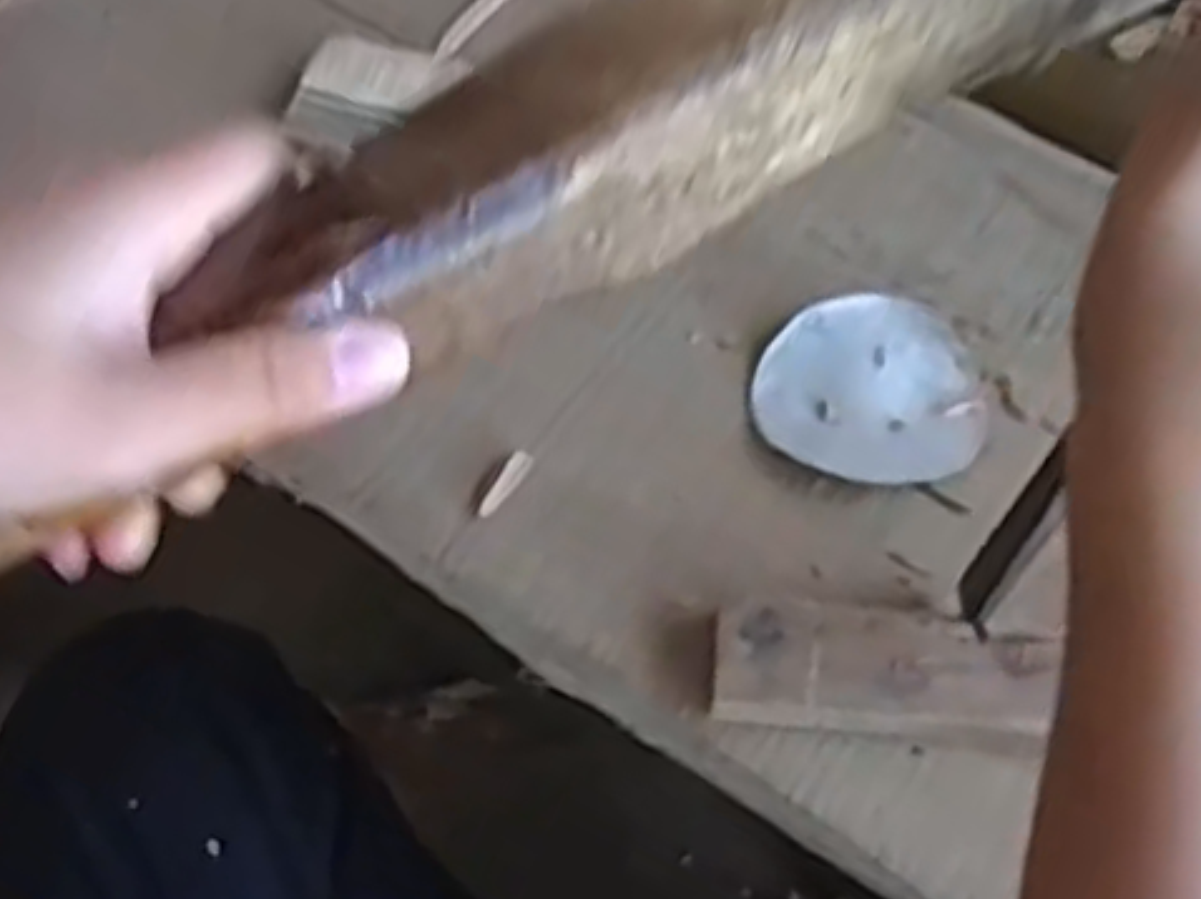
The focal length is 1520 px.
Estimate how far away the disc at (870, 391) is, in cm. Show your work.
Endpoints: (747, 390), (991, 390)
Real size ≈ 9.1 cm
Apparent size = 991 − 747 = 244 px
Depth = focal length × real size / apparent size = 1520 × 9.1 / 244 = 56.7 cm
